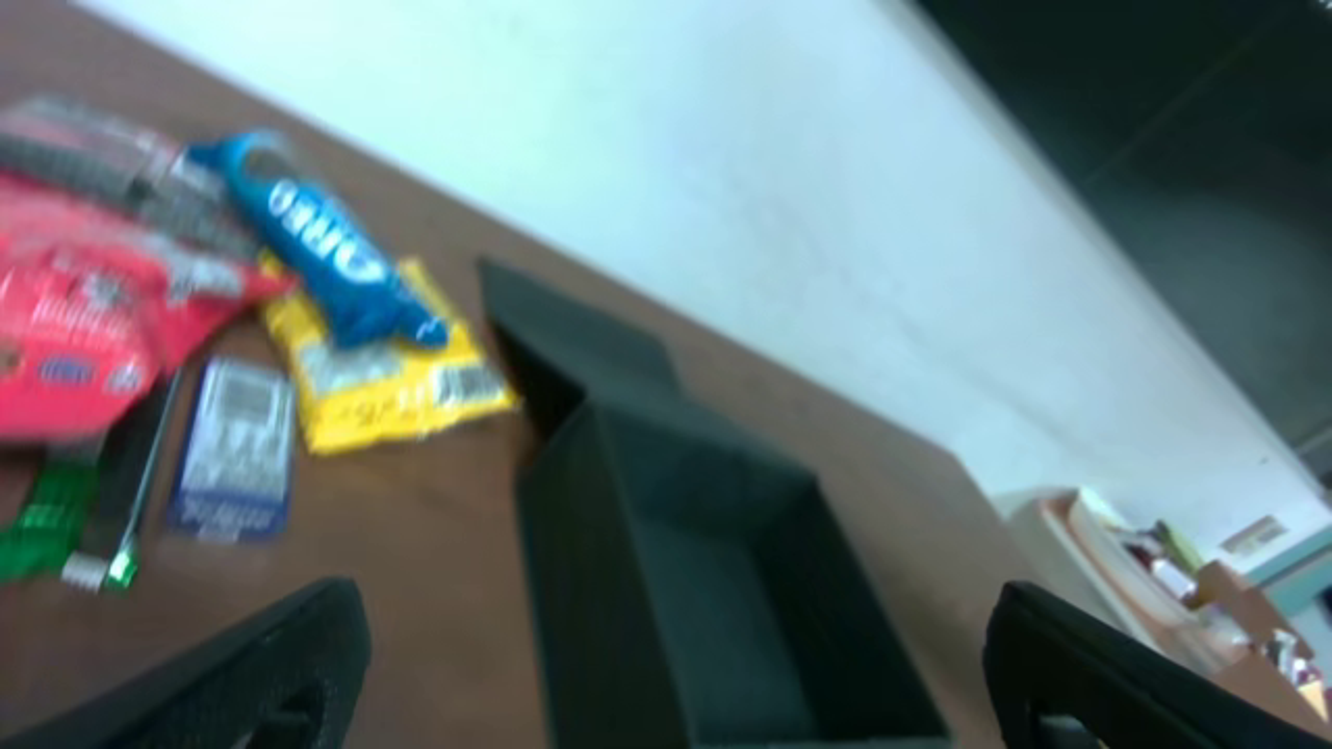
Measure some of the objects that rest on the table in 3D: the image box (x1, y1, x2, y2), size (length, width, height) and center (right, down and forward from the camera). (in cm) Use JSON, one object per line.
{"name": "dark blue small packet", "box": [169, 358, 296, 543], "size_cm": [7.5, 3.7, 2.5], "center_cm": [-18.0, 3.3, 28.0]}

